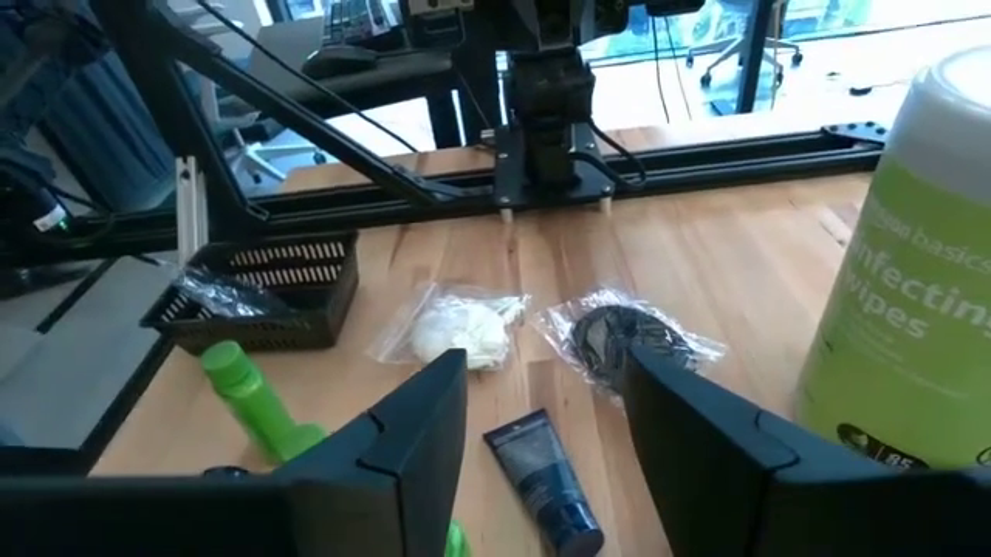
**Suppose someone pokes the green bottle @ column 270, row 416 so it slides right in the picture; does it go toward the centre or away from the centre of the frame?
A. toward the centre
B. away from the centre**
A

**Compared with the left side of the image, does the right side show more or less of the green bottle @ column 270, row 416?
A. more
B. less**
B

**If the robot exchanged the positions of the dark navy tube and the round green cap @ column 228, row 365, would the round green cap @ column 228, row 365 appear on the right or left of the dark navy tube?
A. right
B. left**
A

